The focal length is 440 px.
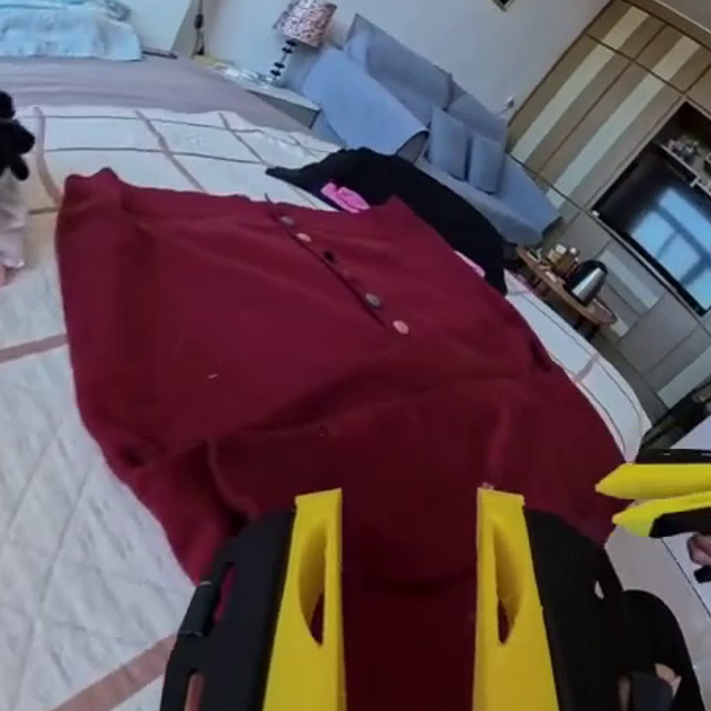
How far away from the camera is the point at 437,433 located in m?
0.306

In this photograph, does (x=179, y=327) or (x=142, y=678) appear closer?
(x=142, y=678)

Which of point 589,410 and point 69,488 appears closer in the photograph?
point 69,488

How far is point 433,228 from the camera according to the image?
67.3 cm

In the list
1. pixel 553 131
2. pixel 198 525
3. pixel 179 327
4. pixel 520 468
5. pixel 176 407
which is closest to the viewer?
pixel 198 525

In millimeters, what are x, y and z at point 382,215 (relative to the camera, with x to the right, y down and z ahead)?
(35, -200, 633)

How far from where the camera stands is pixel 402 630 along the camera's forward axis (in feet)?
0.594

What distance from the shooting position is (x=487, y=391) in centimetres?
39.0

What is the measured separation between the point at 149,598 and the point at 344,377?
7.51 inches

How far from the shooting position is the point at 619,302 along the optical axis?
122.84 inches

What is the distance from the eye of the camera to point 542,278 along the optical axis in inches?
81.99

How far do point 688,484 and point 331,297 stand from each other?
30.6 cm

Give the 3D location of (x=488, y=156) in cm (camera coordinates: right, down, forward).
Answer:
(87.1, -143.2, 294.2)

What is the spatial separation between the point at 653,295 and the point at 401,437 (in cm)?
351.7

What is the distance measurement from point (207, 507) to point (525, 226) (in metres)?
3.169

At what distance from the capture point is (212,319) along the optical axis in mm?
290

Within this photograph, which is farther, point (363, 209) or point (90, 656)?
point (363, 209)

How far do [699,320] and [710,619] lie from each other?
7.309 ft

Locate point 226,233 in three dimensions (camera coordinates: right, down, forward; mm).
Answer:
(-114, -113, 394)

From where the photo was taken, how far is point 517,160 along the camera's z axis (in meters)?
3.522

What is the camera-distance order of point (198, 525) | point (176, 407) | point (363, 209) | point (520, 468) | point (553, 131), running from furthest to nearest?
1. point (553, 131)
2. point (363, 209)
3. point (520, 468)
4. point (176, 407)
5. point (198, 525)

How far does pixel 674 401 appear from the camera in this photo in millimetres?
2892

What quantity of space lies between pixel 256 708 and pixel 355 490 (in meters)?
0.175
